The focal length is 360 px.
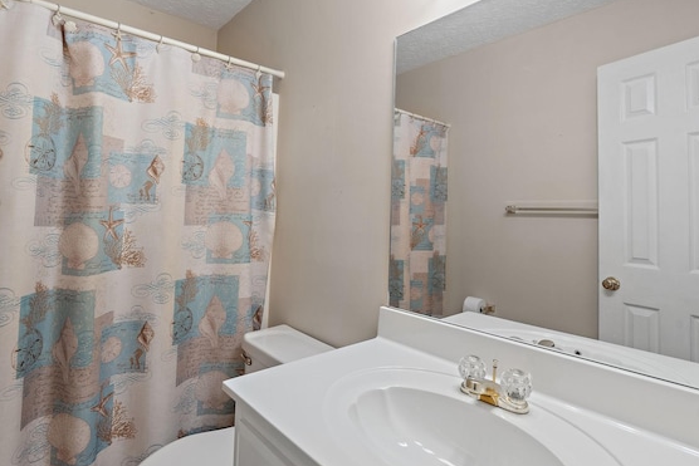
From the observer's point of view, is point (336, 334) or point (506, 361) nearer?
point (506, 361)

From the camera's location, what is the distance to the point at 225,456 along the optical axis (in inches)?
45.8

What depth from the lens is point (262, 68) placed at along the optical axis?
1589 mm

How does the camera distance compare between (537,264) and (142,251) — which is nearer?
(537,264)

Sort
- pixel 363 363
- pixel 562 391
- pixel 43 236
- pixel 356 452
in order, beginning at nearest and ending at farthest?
pixel 356 452 < pixel 562 391 < pixel 363 363 < pixel 43 236

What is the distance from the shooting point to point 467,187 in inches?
41.2

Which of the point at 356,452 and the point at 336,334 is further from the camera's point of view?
the point at 336,334

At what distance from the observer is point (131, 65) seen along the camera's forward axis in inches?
51.8

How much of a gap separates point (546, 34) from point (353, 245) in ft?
2.63

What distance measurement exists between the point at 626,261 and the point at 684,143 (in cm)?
24

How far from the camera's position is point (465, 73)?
1.05 m

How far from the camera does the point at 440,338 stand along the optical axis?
3.22 feet

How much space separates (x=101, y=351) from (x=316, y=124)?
115 centimetres

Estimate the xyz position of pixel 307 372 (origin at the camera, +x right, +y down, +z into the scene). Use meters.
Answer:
(-0.10, 0.32, 0.83)

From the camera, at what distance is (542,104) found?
90 centimetres

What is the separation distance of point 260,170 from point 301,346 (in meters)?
0.77

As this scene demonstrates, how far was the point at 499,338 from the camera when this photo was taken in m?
0.89

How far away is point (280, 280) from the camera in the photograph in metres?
1.64

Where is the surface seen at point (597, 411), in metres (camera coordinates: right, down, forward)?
(0.49, 0.35, 0.72)

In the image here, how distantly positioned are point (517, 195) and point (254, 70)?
1221 millimetres

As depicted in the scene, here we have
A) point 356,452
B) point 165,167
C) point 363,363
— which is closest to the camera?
point 356,452

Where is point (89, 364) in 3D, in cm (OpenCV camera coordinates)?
(-88, 45, 120)

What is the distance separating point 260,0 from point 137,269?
1.43 meters
